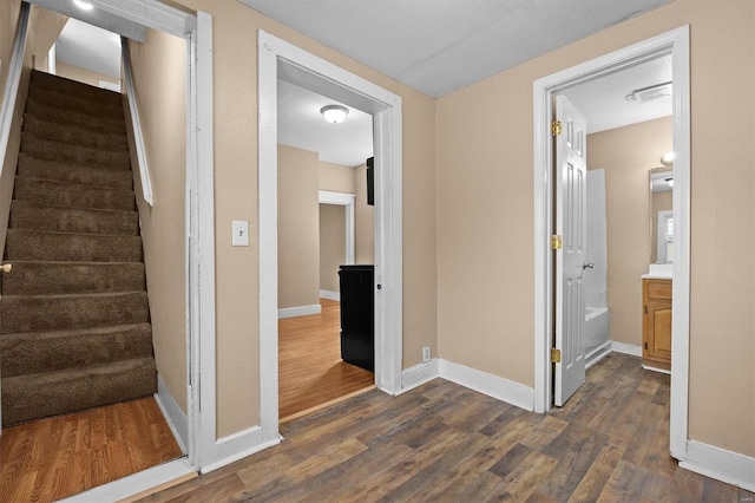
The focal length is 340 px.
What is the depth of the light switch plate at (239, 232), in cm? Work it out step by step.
Edges: (240, 220), (240, 246)
True span: about 13.2 cm
Apparent span = 246 - 220 = 26 px
Depth = focal length * true span / apparent span = 340 * 13.2 / 26 = 172.6 cm
